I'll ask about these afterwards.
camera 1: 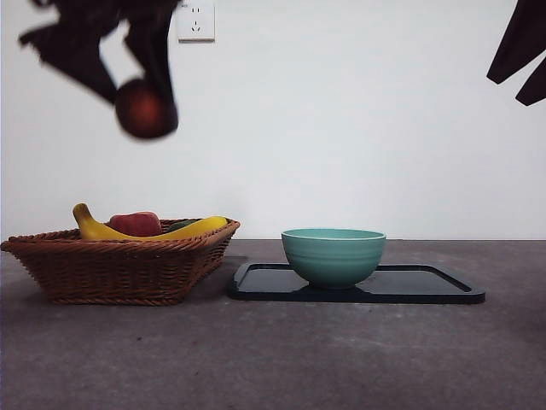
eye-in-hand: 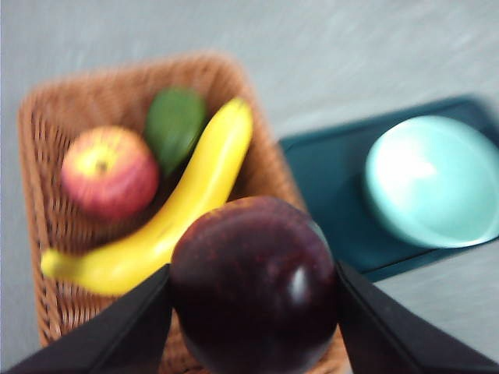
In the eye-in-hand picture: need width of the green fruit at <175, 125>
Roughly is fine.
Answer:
Approx. 0.05 m
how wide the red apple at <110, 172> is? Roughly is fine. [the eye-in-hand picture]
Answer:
Approx. 0.07 m
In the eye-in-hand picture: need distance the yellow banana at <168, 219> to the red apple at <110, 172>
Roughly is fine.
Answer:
Approx. 0.06 m
